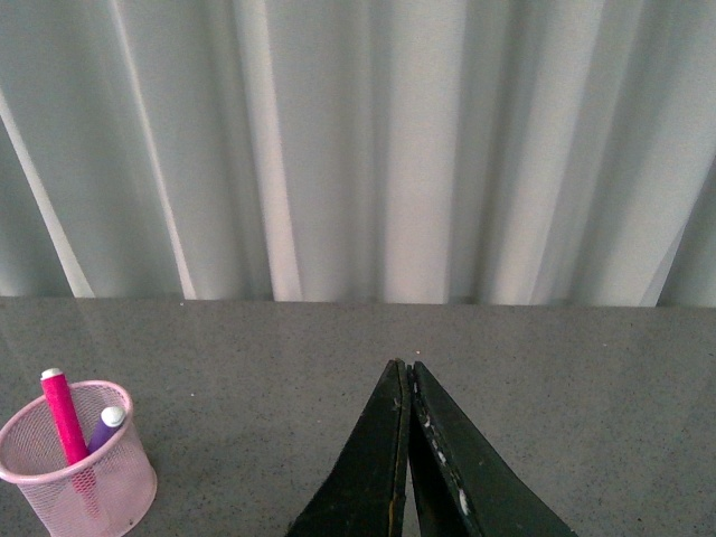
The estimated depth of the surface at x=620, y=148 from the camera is 54.9 cm.
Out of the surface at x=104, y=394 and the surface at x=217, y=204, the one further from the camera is the surface at x=217, y=204.
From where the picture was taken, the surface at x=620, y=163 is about 55.8 cm away.
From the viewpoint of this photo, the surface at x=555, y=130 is 51.2 cm away.
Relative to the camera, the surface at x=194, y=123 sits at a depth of 53.0 cm.
